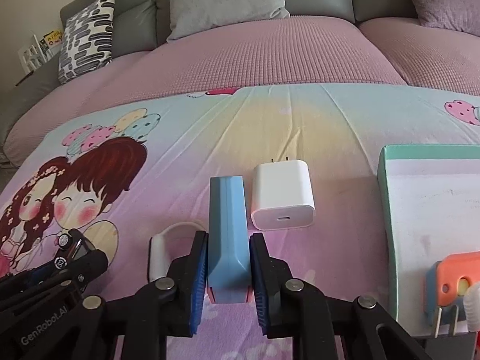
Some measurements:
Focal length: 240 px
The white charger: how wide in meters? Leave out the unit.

0.040

